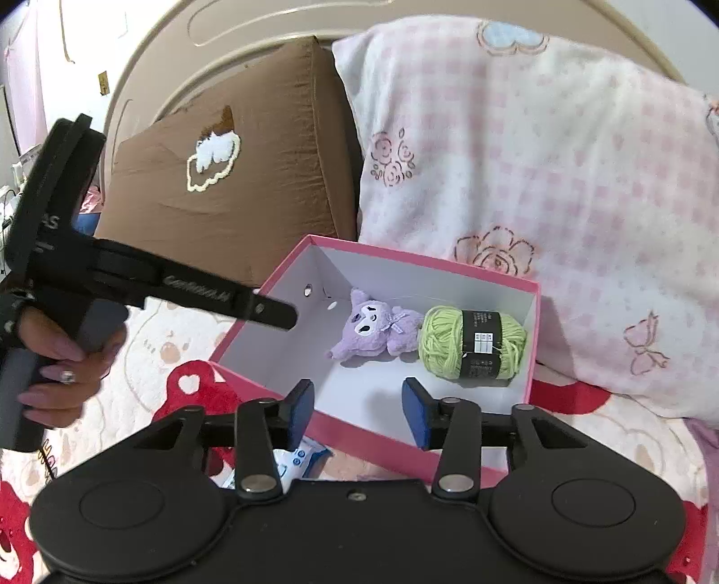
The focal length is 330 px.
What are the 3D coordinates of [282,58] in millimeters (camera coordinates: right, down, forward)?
(-102, -350, 358)

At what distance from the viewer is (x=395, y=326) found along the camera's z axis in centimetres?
38.8

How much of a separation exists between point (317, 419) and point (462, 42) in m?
0.396

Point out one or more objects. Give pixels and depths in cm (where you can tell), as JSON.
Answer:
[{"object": "light wall", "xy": [81, 94]}, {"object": "pink-checked pillow", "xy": [539, 189], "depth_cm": 29.4}, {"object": "brown cushion", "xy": [234, 179], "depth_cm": 43.2}, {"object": "curved beige headboard", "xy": [215, 40], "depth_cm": 40.6}]

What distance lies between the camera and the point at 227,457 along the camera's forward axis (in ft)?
1.111

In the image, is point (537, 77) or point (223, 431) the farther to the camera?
point (537, 77)

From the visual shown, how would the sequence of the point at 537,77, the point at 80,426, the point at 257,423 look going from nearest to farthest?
the point at 257,423
the point at 537,77
the point at 80,426

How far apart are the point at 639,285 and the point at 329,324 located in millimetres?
397

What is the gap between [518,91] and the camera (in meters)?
0.253

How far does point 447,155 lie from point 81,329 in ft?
1.169

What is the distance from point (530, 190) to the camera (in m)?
0.300

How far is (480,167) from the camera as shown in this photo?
31.6cm

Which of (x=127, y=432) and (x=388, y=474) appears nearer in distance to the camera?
(x=388, y=474)

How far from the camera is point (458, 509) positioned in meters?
0.051

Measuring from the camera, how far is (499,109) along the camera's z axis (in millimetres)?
273

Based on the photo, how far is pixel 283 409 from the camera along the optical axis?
0.096 meters

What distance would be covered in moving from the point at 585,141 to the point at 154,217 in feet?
2.129

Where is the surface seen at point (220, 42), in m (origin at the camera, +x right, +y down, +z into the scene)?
(-0.237, -0.468, 0.406)
